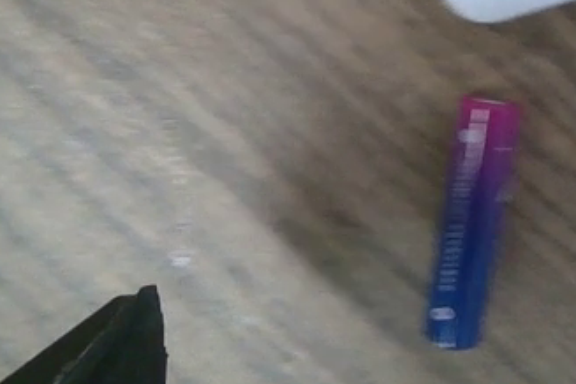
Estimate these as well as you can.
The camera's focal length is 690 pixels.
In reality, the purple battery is 1 cm wide.
